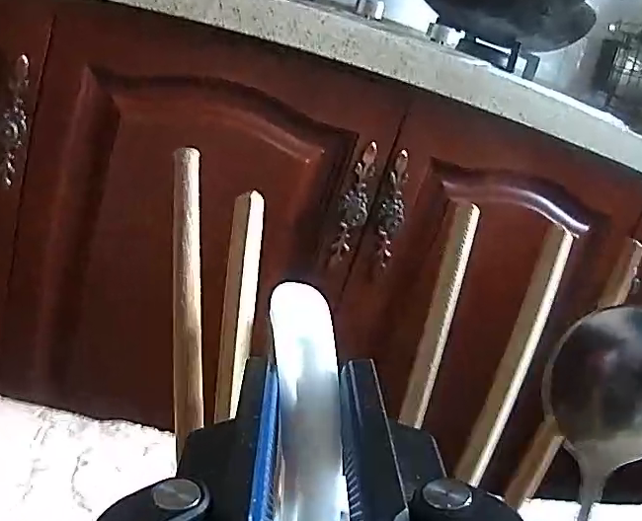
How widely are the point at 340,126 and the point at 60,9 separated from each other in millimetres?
330

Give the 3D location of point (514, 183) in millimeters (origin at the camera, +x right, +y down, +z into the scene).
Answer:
(242, -96, 734)

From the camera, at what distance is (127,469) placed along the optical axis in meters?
0.26

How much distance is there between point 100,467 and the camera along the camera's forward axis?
0.848 feet

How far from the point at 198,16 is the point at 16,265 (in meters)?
0.36

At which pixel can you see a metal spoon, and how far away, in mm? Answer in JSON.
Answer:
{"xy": [610, 392], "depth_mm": 139}

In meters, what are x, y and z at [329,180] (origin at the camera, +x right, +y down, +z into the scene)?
(0.010, -0.091, 0.687)

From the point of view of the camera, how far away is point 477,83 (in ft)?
2.13

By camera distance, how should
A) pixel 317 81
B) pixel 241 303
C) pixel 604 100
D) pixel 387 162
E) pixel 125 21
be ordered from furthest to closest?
pixel 604 100, pixel 387 162, pixel 317 81, pixel 125 21, pixel 241 303

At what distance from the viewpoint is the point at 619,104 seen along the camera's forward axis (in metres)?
1.27

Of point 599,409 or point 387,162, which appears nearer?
point 599,409

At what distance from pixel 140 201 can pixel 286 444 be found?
58.3 cm

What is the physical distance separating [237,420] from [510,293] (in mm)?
750

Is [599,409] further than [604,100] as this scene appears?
No

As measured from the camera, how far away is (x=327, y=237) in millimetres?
713

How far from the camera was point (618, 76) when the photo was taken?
1257mm

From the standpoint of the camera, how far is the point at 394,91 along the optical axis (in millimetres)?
655

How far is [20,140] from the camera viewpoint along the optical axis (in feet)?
1.96
